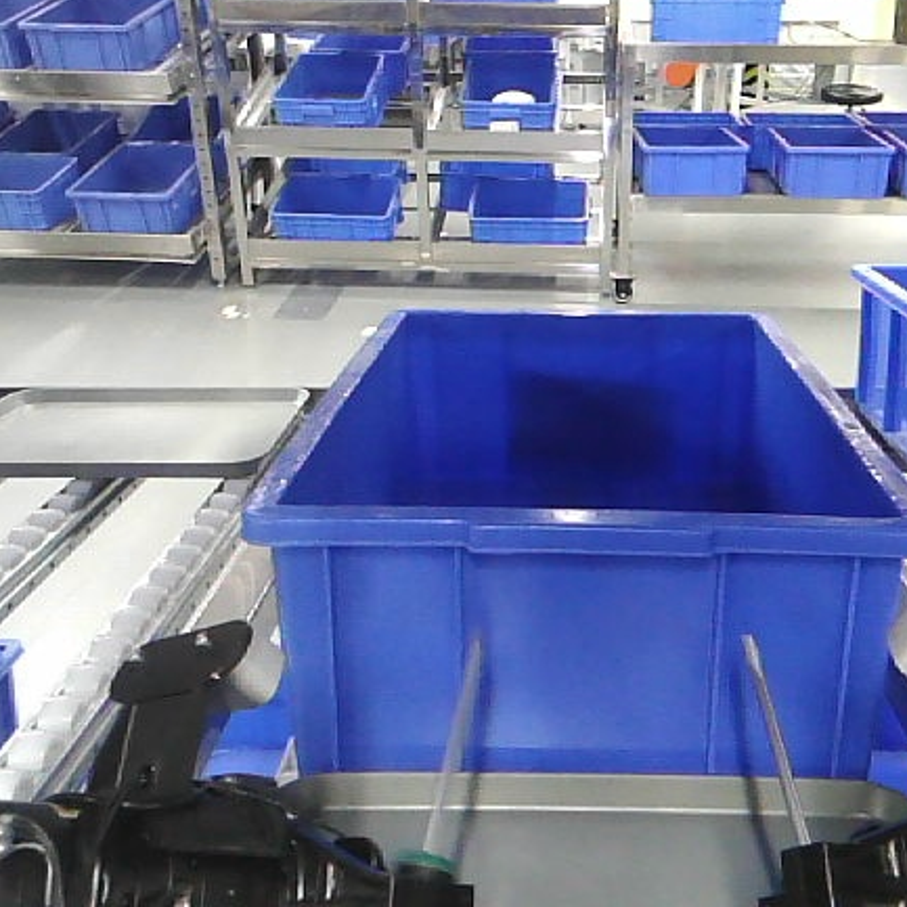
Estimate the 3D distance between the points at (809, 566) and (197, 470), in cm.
68.8
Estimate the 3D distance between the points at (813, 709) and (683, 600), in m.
0.099
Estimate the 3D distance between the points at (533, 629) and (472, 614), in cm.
3.3
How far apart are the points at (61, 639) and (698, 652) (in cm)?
184.1
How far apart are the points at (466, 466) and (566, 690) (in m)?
0.454
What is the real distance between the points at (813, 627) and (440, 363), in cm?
51.3
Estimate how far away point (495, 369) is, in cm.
96.9
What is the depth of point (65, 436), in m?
1.129
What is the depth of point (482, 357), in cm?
96.6
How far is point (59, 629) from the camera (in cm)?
203.6
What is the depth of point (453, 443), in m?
0.988
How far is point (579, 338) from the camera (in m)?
0.959
